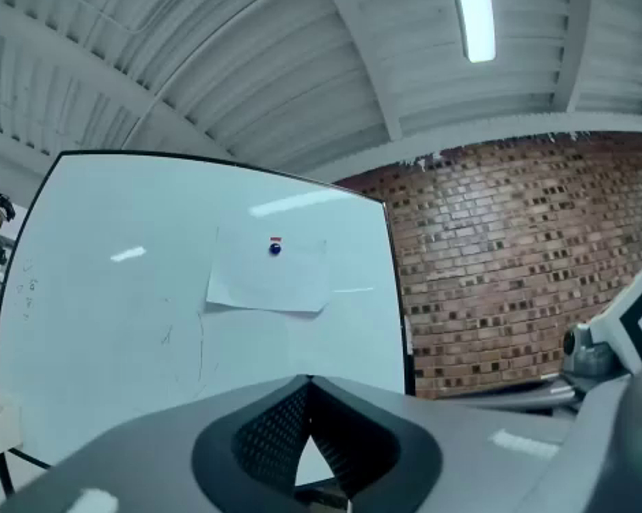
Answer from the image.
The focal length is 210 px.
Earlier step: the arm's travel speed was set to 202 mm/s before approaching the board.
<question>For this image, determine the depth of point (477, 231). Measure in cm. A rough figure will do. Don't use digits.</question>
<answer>One hundred fourteen centimetres.</answer>
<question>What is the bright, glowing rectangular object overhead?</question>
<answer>A ceiling light</answer>
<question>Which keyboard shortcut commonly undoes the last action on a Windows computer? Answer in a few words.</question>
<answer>Ctrl + Z</answer>
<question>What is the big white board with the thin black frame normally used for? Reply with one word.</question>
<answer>Writing</answer>
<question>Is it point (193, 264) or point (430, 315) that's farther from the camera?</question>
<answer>Point (430, 315).</answer>
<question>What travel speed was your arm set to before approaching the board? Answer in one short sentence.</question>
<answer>The arm's travel speed was set to 202 mm/s.</answer>
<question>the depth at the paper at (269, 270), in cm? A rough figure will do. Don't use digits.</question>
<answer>Forty-nine centimetres.</answer>
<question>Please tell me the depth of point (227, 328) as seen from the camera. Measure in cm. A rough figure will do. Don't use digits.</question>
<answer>Forty centimetres.</answer>
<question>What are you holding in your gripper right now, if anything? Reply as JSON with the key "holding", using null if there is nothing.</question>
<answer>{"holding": null}</answer>
